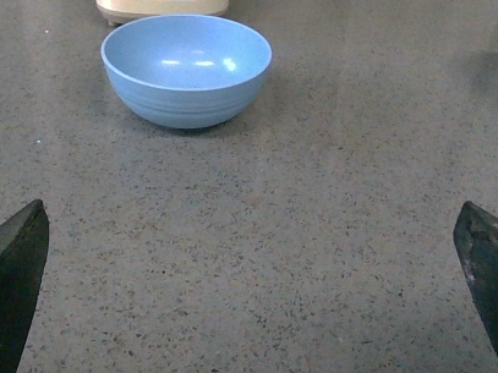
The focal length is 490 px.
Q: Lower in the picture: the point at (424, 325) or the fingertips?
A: the point at (424, 325)
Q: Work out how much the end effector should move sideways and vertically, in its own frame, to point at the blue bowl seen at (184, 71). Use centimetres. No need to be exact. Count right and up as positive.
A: (-2, -12)
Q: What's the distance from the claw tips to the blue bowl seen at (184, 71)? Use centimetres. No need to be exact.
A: 35
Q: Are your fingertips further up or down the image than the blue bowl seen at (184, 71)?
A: down
